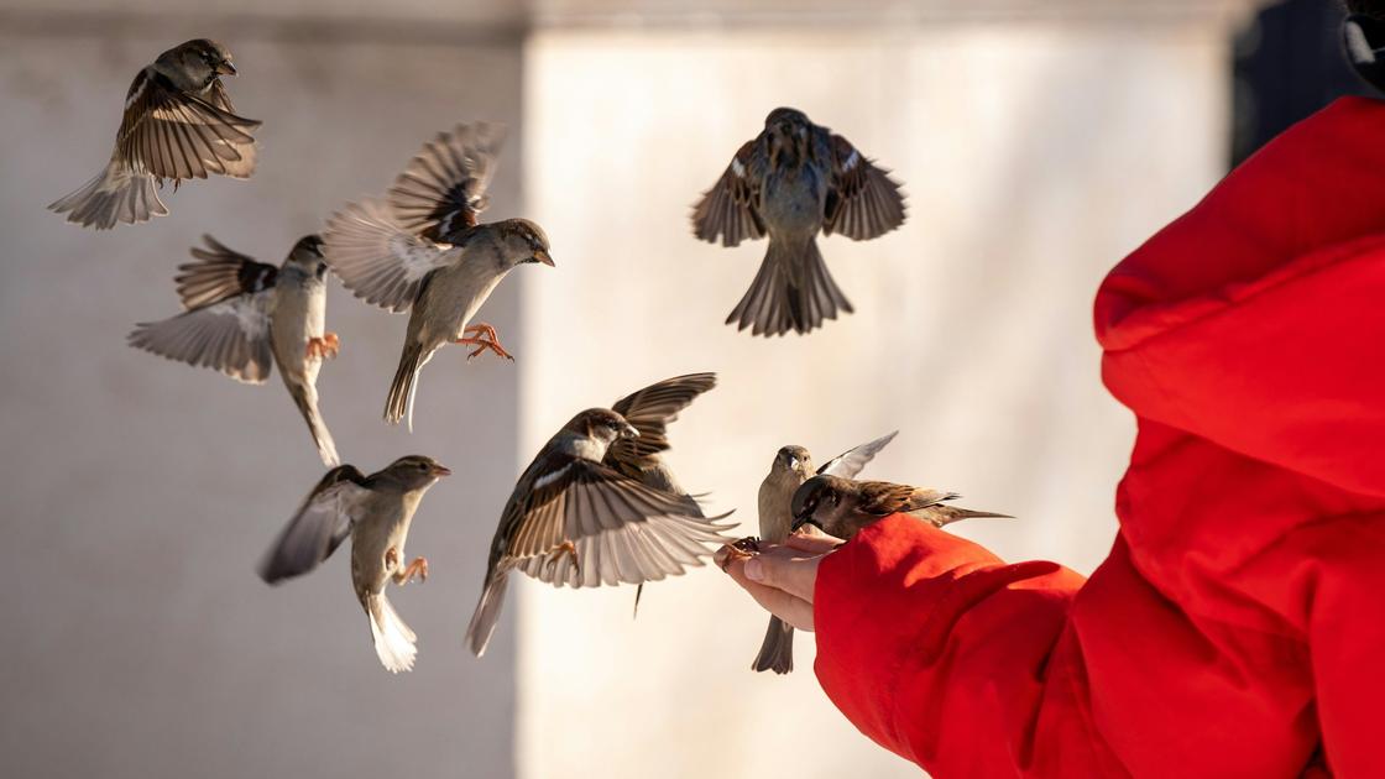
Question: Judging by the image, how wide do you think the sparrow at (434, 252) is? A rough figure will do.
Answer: ~0.2 m

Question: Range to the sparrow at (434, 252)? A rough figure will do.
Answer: ~1.4 m

